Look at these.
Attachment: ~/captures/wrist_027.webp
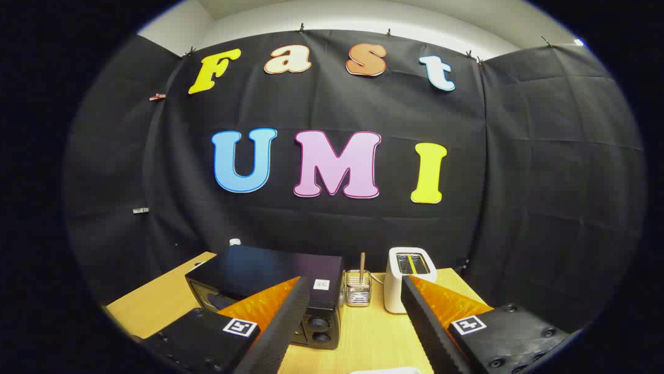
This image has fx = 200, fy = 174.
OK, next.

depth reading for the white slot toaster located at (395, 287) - 44 centimetres.
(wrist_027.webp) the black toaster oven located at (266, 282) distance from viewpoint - 34 centimetres.
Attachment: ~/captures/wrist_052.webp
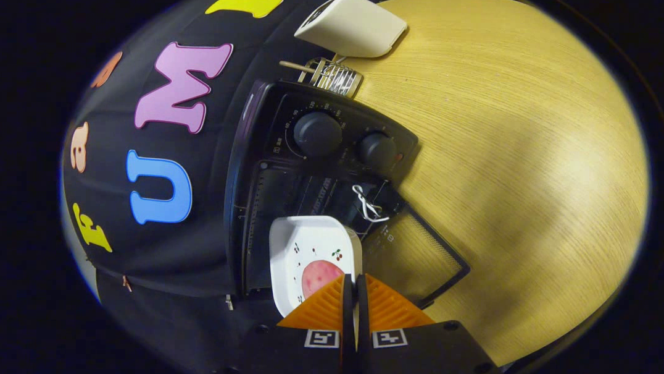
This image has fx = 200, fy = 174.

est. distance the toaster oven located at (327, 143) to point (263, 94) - 7 centimetres.
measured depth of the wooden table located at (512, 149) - 13 centimetres.
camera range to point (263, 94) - 12 centimetres.
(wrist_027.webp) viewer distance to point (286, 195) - 84 centimetres.
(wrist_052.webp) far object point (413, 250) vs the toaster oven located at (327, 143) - Point (413, 250).
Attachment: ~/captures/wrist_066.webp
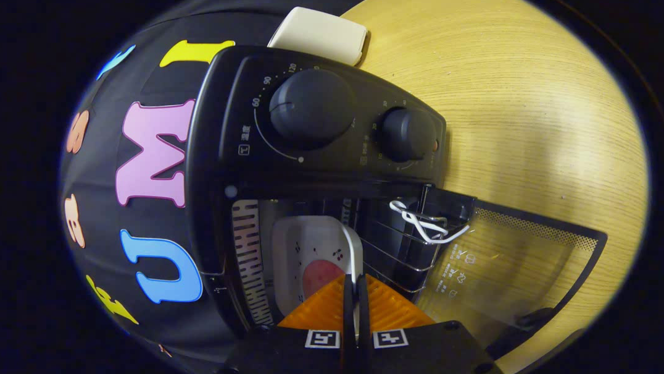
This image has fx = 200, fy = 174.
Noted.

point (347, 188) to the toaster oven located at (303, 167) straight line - 3 centimetres.
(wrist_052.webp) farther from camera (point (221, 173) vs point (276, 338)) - Point (221, 173).
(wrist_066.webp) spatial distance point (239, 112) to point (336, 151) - 5 centimetres.
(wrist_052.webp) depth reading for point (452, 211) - 19 centimetres.
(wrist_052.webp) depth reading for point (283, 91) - 13 centimetres.
